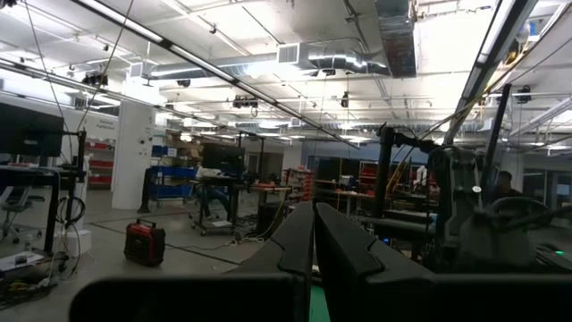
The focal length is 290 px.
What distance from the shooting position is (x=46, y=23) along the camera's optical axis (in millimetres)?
4271

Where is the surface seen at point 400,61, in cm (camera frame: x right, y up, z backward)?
(148.7, 136.3, -381.6)

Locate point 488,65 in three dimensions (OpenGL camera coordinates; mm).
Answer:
(2406, 1185, -3447)

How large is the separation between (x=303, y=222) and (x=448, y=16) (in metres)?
4.192

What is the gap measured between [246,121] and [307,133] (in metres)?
1.368

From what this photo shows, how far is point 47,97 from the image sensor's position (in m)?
5.424

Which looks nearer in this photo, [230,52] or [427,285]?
[427,285]

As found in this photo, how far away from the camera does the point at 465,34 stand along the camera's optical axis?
3.669 metres

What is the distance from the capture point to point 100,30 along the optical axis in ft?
14.630

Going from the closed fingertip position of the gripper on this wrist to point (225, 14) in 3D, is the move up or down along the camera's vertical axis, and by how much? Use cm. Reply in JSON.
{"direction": "up", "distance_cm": 201.7}

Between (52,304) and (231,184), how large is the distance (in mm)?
3267

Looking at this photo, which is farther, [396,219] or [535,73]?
[535,73]

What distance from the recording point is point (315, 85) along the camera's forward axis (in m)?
5.906

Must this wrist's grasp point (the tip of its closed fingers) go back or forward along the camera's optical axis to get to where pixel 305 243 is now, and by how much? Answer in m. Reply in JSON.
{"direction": "back", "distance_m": 0.038}

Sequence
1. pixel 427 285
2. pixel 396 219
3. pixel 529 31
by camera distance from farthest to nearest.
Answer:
pixel 529 31 > pixel 396 219 > pixel 427 285

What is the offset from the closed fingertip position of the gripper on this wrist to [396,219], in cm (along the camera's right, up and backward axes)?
(54.8, -26.8, -138.7)

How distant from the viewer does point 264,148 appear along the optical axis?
632.6cm

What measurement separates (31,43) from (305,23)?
14.955 ft

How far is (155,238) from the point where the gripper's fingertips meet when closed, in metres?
4.000

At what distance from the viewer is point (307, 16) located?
378.0 cm

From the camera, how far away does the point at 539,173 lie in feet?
16.262

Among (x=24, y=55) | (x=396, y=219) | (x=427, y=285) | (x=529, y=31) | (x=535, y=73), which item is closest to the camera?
(x=427, y=285)

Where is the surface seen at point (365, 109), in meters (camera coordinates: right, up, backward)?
(1.614, 1.139, -6.040)

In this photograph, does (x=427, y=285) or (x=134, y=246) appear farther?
(x=134, y=246)

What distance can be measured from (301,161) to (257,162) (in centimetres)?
95.2

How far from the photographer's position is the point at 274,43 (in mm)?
4475

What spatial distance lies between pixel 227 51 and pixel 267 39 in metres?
0.813
